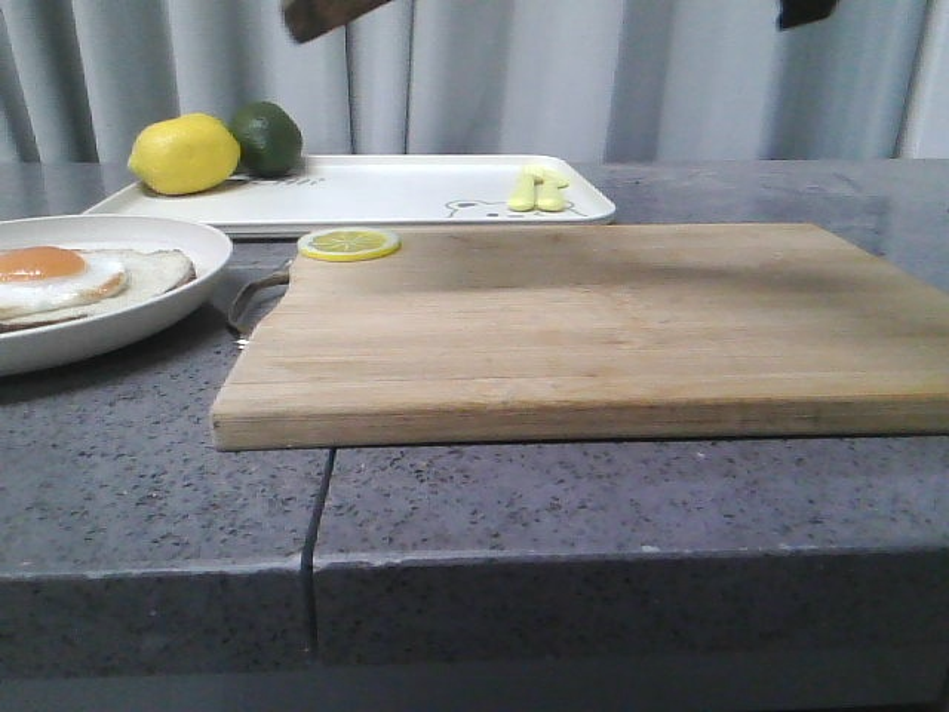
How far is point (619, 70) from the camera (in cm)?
79.0
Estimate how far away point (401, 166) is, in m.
0.73
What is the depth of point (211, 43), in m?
0.75
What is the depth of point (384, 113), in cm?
76.7
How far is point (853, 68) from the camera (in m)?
0.81
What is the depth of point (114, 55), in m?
0.77
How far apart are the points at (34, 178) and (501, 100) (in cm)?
54.3
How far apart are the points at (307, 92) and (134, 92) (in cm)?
20.2
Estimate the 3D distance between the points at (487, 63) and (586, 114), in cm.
12.7
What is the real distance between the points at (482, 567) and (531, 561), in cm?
1.4
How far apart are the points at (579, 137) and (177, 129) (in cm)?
42.2
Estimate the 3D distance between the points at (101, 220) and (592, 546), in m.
0.38
